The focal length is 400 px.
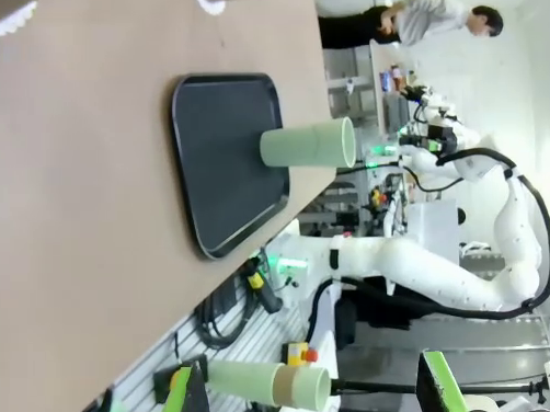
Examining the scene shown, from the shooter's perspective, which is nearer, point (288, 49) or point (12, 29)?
point (12, 29)

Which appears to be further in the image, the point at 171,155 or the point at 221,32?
the point at 221,32

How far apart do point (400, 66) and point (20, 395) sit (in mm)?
2927

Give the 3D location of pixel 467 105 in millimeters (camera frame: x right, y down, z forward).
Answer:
(2459, -1320, 4642)

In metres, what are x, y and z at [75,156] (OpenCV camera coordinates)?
(-0.195, -0.050, 0.355)

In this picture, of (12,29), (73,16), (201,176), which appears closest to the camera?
(12,29)

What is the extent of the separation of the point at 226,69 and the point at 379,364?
388.8 cm

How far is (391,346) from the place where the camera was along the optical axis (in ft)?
13.259

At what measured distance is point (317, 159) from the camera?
2.214ft

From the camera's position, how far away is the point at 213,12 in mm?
579

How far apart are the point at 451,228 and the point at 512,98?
3078 millimetres

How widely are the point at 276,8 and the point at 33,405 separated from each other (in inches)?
33.09

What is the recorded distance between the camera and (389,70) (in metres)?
2.439

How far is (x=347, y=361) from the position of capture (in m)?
3.986

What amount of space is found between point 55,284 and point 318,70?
0.917m

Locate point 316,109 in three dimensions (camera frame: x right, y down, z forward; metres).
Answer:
(0.108, -0.258, 1.039)

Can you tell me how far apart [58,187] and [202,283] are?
26.4 cm

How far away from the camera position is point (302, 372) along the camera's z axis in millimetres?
708

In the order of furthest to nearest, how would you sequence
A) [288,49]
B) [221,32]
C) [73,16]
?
[288,49]
[221,32]
[73,16]

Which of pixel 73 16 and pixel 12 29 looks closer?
pixel 12 29

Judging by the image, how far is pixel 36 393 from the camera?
0.948 ft

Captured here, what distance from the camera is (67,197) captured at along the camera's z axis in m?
0.348

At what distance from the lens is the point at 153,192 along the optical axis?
1.527 ft
